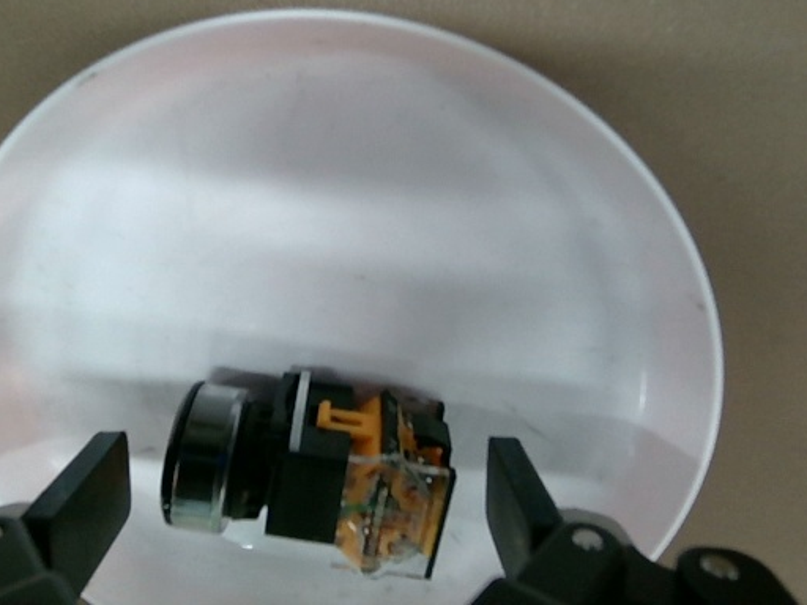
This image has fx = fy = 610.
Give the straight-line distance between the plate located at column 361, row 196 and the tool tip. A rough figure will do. Roughly 7cm.
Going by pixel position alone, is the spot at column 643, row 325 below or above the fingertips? Above.
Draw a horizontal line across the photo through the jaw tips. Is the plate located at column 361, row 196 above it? Yes.
